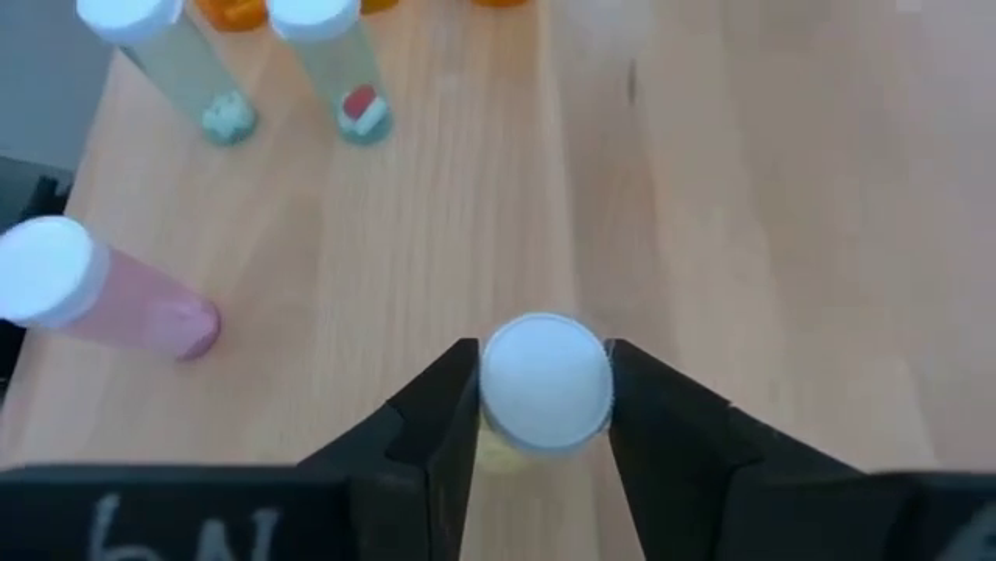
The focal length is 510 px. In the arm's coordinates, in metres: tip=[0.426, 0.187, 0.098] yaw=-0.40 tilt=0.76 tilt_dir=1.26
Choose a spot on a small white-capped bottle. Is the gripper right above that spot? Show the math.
Small white-capped bottle: pixel (147, 25)
Going straight down, the gripper lands at: (548, 362)
Offset right in the image ≈ -0.116 m
Offset up in the image ≈ 0.101 m
Image right, in the arm's axes = (cos(yaw), sin(yaw)) = (cos(-0.40), sin(-0.40)) = (0.921, -0.389)
Image up, in the arm's axes = (-sin(yaw), cos(yaw)) = (0.389, 0.921)
Move = offset right · image right + offset up · image up = -0.116 · (0.921, -0.389) + 0.101 · (0.389, 0.921) = (-0.068, 0.138) m
New position = tip + move = (0.426, 0.187) + (-0.068, 0.138) = (0.358, 0.325) m
Length of the move = √((-0.068)² + 0.138²) = 0.154 m
Lined up (within 0.02 m)? 0.154 ≥ 0.02, so no
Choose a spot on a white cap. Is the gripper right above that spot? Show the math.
White cap: pixel (53, 259)
Going straight down, the gripper lands at: (548, 362)
Offset right in the image ≈ -0.118 m
Offset up in the image ≈ 0.024 m
Image right, in the arm's axes = (cos(yaw), sin(yaw)) = (cos(-0.40), sin(-0.40)) = (0.921, -0.389)
Image up, in the arm's axes = (-sin(yaw), cos(yaw)) = (0.389, 0.921)
Move = offset right · image right + offset up · image up = -0.118 · (0.921, -0.389) + 0.024 · (0.389, 0.921) = (-0.099, 0.068) m
New position = tip + move = (0.426, 0.187) + (-0.099, 0.068) = (0.327, 0.255) m
Length of the move = √((-0.099)² + 0.068²) = 0.120 m
Lined up (within 0.02 m)? 0.120 ≥ 0.02, so no
